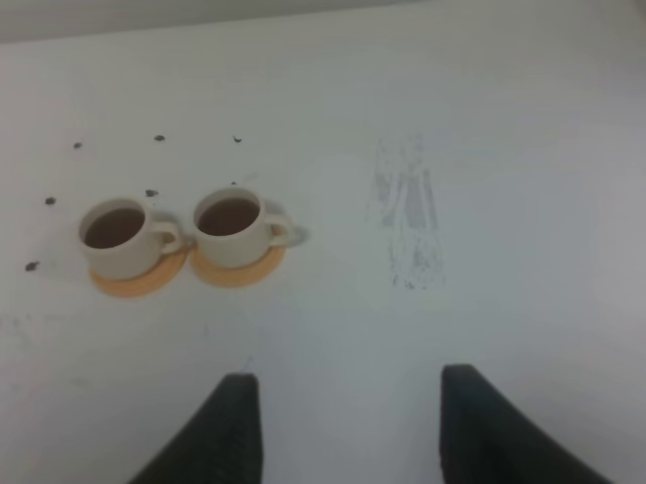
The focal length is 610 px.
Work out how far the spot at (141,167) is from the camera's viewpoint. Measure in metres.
0.391 m
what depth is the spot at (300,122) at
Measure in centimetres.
40.6 cm
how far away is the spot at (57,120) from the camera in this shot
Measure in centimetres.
43.8 cm
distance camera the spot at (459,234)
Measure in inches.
12.7 in
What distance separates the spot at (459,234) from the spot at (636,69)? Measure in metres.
0.197 m
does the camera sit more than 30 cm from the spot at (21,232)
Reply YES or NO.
YES
